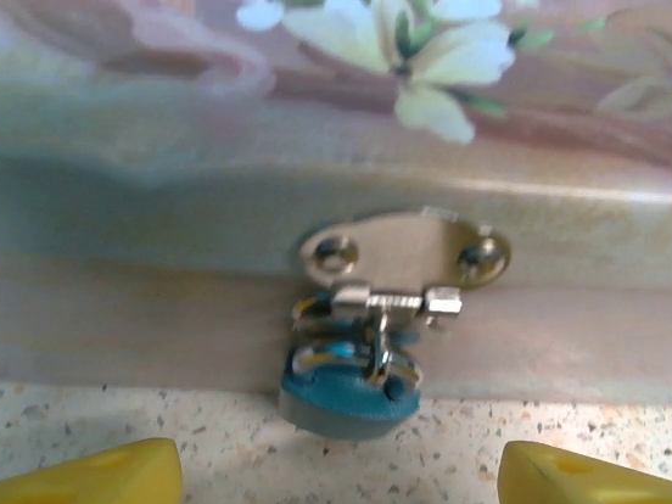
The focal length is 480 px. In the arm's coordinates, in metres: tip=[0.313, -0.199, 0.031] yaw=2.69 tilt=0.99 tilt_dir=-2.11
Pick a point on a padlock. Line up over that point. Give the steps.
Padlock: pixel (348, 390)
Going straight down, the gripper lands at: (327, 480)
Error right in the image ≈ -0.001 m
Error up in the image ≈ 0.009 m
Image right, in the arm's axes = (cos(yaw), sin(yaw)) = (cos(2.69), sin(2.69)) = (-0.900, 0.436)
Image up, in the arm's axes = (-sin(yaw), cos(yaw)) = (-0.436, -0.900)
Move = error right × image right + error up × image up = -0.001 × (-0.900, 0.436) + 0.009 × (-0.436, -0.900) = (-0.003, -0.009) m
Target = tip + move = (0.313, -0.199) + (-0.003, -0.009) = (0.310, -0.208) m
Length of the move = √((-0.003)² + (-0.009)²) = 0.009 m
Lined up to begin with (within 0.02 m)? 0.009 < 0.02, so yes
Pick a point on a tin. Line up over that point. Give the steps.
Tin: pixel (127, 146)
Going straight down, the gripper lands at: (327, 480)
Error right in the image ≈ -0.027 m
Error up in the image ≈ 0.017 m
Image right, in the arm's axes = (cos(yaw), sin(yaw)) = (cos(2.69), sin(2.69)) = (-0.900, 0.436)
Image up, in the arm's axes = (-sin(yaw), cos(yaw)) = (-0.436, -0.900)
Move = error right × image right + error up × image up = -0.027 × (-0.900, 0.436) + 0.017 × (-0.436, -0.900) = (0.017, -0.027) m
Target = tip + move = (0.313, -0.199) + (0.017, -0.027) = (0.330, -0.226) m
Length of the move = √(0.017² + (-0.027)²) = 0.032 m
Lined up to begin with (within 0.02 m)? 0.032 ≥ 0.02, so no
